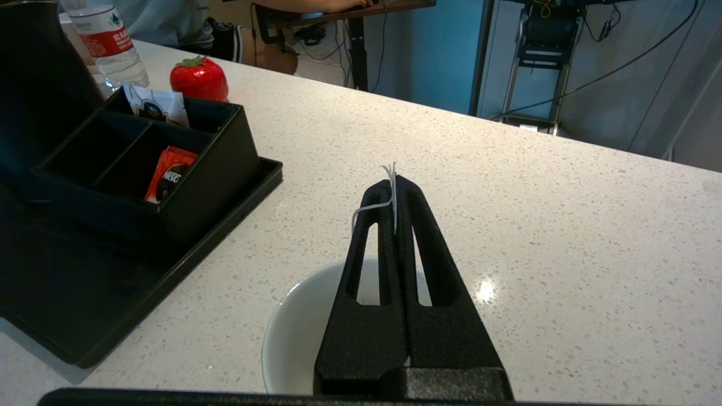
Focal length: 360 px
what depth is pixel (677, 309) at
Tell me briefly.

250 millimetres from the camera.

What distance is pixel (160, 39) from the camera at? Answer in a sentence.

It's about 1100 millimetres away.

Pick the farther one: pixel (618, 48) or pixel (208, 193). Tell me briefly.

Pixel (618, 48).

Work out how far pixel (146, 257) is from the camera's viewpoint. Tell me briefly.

Roughly 322 millimetres.

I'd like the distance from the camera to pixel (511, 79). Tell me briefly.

Depth: 1094 millimetres.

